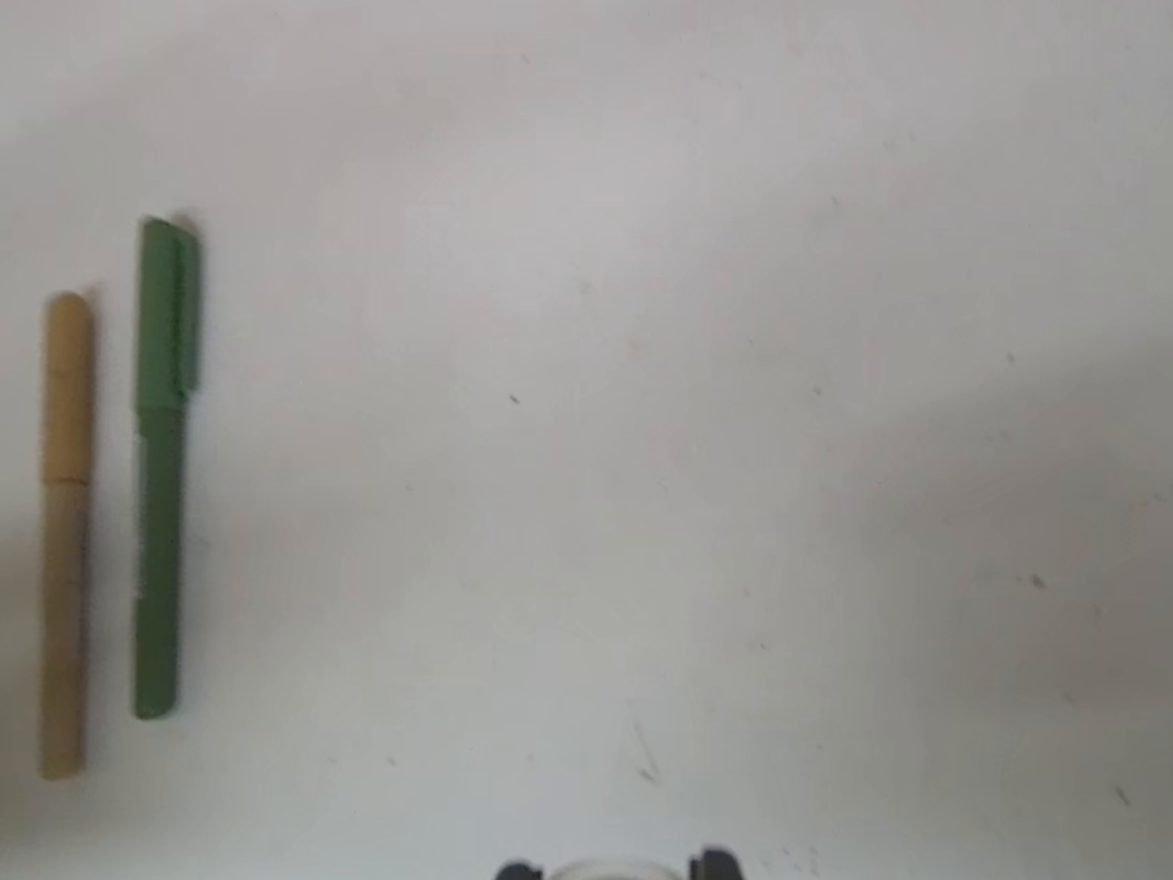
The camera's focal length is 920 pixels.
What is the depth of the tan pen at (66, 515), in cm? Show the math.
Actual size ~ 13.7 cm
Edge pixels: (63, 778), (69, 294)
Size in pixels = sqrt((69 - 63)**2 + (778 - 294)**2) = 484 px
Depth = focal length * actual size / size in pixels = 920 * 13.7 / 484 = 26.0 cm
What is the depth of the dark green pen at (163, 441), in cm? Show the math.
Actual size ~ 13.6 cm
Edge pixels: (155, 718), (171, 218)
Size in pixels = sqrt((171 - 155)**2 + (718 - 218)**2) = 500 px
Depth = focal length * actual size / size in pixels = 920 * 13.6 / 500 = 25.0 cm
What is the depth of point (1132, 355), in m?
0.162
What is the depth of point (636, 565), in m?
0.195
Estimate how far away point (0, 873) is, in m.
0.264
